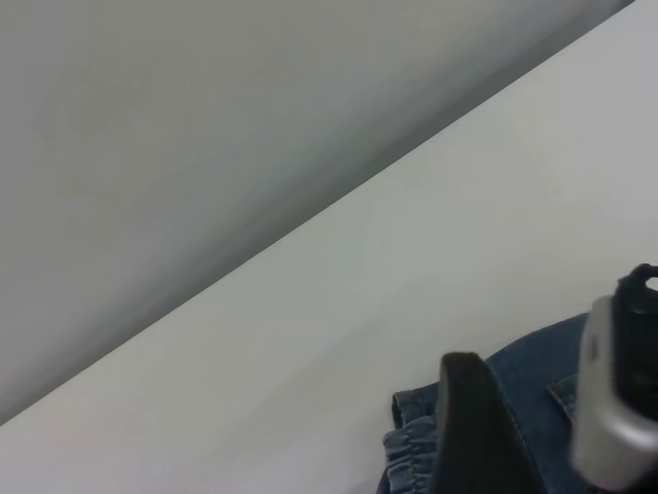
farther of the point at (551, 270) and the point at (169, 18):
the point at (551, 270)
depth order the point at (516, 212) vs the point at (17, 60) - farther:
the point at (516, 212)
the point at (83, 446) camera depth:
20.1 inches
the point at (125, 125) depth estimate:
17.7 inches
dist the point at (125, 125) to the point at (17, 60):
3.5 inches
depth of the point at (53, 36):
14.7 inches
